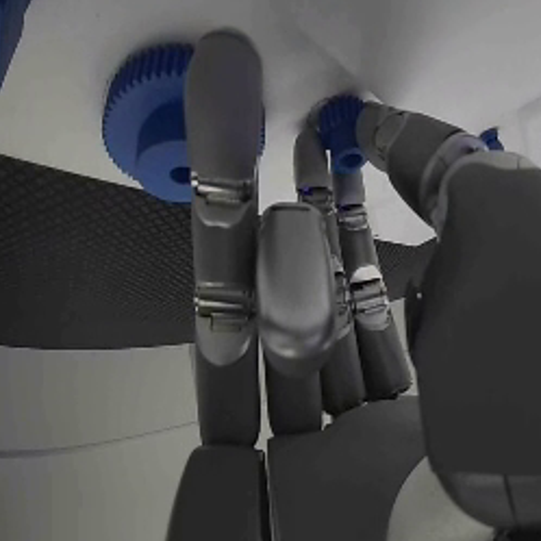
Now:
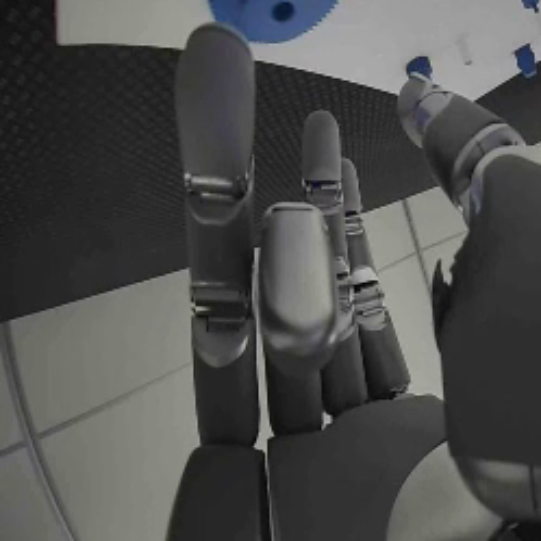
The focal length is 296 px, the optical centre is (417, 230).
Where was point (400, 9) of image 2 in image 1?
hidden
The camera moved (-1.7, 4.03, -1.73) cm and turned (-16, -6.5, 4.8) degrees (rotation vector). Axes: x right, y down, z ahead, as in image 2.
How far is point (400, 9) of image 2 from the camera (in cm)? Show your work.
In image 1: hidden, so can't triangulate
Estimated depth ≈ 16.7 cm
